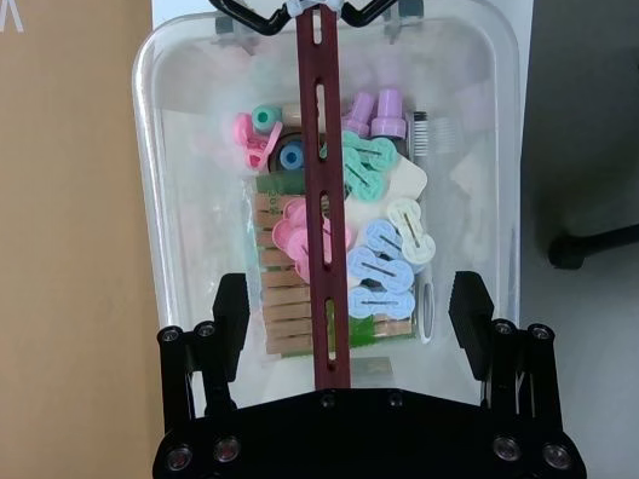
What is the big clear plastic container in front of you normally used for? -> It is normally used for storing and carrying small items together.
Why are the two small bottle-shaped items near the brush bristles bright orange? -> They aren't orange; they're purple.
For the spot at <460, 261> and the spot at <588, 335>, which is farther from the camera? Use a full sentence. -> Of the two, the spot at <460, 261> and the spot at <588, 335>, the farther is the spot at <588, 335>.
Does the gap between the lens and the point at <320, 166> exceed 10 cm? -> Yes
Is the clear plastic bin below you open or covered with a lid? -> It's open at the top.
I want to know how far the spot at <277, 103> is from the camera. Report lengths in cm. Use a full sentence. -> The spot at <277, 103> lies at roughly 37.1 cm from the camera.
Along the viewing direction, how far away is the spot at <260, 321>, in cm? Use a full sentence. -> From where the picture was taken, the spot at <260, 321> is about 39.6 cm away.
